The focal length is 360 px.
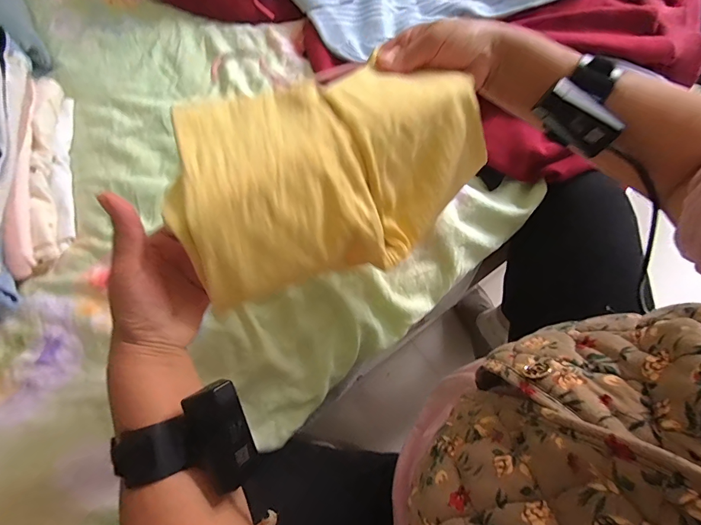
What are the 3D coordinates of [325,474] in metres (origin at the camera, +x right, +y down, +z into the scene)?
(-0.032, 0.271, 0.463)

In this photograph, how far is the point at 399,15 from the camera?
0.627 meters

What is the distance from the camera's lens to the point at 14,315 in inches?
18.06

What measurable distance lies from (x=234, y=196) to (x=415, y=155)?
175 mm

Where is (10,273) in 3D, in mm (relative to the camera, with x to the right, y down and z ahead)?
(-422, 14, 444)

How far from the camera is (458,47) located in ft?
1.123

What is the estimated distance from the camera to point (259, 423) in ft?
1.454

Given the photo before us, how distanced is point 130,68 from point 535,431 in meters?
0.741

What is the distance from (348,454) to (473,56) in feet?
1.633

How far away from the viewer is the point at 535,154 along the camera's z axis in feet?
1.615

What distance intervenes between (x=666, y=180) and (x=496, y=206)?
196 mm

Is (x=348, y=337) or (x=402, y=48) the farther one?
(x=348, y=337)

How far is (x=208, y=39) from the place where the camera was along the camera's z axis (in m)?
0.629

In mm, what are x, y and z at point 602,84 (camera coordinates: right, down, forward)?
(222, -157, 324)

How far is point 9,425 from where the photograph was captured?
395 mm

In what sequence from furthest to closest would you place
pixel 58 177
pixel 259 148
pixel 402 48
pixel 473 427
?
pixel 58 177 > pixel 402 48 > pixel 259 148 > pixel 473 427

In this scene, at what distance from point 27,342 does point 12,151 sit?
9.65 inches

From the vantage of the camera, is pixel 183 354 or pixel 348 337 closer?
pixel 183 354

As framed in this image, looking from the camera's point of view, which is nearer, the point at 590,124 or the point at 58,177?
the point at 590,124

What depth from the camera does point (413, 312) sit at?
0.493m

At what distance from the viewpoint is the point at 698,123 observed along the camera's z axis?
0.307 m

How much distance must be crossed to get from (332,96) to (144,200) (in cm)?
35.3

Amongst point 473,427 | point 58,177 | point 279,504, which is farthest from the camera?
point 58,177
